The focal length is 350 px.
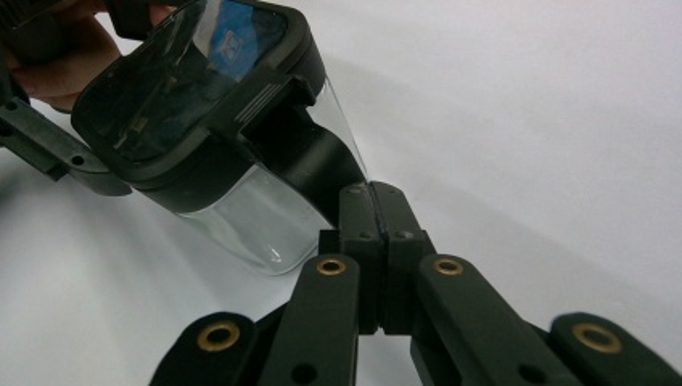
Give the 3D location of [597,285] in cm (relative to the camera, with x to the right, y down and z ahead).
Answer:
(9.1, 3.3, 12.3)

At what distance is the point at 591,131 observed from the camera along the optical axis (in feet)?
0.505

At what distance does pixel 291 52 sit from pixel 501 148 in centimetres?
11.2

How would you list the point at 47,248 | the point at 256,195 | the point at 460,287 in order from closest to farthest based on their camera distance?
the point at 460,287, the point at 256,195, the point at 47,248

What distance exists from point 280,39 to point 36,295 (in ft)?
0.724

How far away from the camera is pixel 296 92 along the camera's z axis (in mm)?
89

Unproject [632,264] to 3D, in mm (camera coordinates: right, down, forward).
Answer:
(104, 26, 123)

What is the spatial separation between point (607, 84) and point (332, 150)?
0.155 m

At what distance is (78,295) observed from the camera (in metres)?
0.196

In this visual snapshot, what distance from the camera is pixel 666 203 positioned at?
0.426 ft

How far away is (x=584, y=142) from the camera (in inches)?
5.99

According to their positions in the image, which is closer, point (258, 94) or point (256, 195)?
point (258, 94)

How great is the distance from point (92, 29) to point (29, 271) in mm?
154

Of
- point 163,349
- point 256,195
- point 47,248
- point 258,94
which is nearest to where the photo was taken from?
point 258,94

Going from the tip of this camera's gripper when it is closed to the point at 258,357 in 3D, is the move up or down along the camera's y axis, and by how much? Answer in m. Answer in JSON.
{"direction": "down", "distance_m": 0.020}

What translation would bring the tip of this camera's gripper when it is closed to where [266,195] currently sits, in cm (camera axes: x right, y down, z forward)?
(-3.4, -0.6, 0.6)

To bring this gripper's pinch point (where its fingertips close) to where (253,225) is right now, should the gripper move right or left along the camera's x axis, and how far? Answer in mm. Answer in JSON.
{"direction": "left", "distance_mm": 40}

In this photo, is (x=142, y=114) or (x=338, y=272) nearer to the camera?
(x=338, y=272)

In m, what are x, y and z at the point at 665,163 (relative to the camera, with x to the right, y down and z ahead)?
(0.129, -0.012, 0.137)

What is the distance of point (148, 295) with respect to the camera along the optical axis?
18.1 cm

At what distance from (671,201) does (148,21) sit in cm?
22.9

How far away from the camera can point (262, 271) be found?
159 mm

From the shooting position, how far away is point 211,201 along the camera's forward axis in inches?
4.12

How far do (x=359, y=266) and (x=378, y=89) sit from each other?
15.5 centimetres

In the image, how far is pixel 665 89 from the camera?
0.153 m

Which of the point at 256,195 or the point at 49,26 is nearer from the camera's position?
the point at 256,195

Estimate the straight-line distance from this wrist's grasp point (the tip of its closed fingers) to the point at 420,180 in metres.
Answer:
0.064
